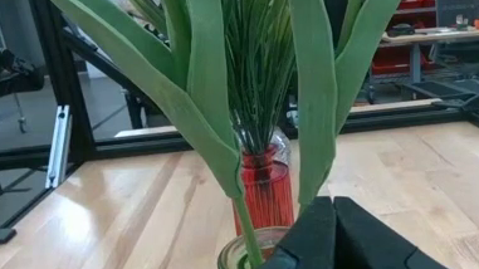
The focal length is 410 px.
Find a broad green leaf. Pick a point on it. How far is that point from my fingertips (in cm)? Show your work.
Where the fingertips would meet: at (336, 211), depth ≈ 10.9 cm
Broad green leaf: at (307, 6), depth ≈ 13.4 cm
Ahead = object depth − fingertip depth = 13.4 − 10.9 = 2.5 cm
Right of the fingertips ≈ -0.7 cm
Down from the fingertips ≈ -6.3 cm
Distance = √(ahead² + right² + down²) = √(2.5² + (-0.7)² + (-6.3)²) = 6.8 cm
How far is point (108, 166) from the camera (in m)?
0.702
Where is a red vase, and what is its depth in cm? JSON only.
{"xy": [264, 172], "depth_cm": 33.1}
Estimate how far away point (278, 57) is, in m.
0.302
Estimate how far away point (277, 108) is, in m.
0.332
